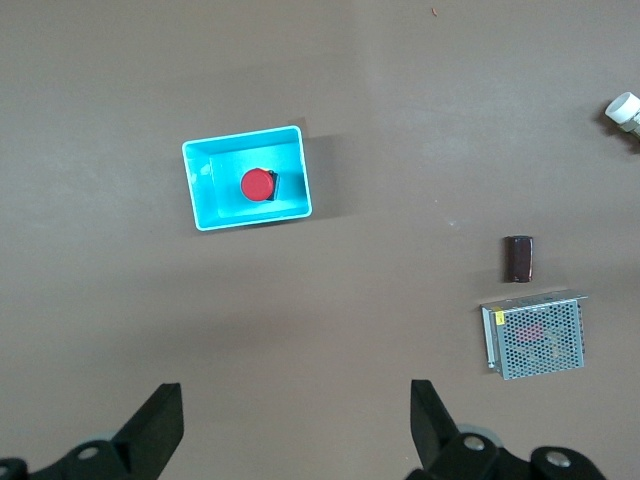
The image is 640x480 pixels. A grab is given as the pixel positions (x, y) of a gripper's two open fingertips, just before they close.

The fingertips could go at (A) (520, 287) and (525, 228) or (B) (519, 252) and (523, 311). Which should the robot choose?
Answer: A

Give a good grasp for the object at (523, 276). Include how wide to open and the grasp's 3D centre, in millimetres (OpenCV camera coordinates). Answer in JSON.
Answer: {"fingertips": [[501, 258], [533, 259]], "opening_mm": 44, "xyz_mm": [269, 20, 533]}

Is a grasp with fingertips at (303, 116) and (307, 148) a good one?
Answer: No

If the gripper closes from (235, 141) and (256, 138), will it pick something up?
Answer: No

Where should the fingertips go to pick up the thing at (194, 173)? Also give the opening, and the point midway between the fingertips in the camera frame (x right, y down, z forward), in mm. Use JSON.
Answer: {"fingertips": [[243, 129], [247, 151]], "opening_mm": 28, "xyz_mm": [-98, -132, 490]}

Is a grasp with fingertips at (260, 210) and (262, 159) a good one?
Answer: Yes

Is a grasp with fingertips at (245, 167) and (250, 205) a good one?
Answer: Yes

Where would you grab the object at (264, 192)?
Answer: [[259, 208], [262, 161]]

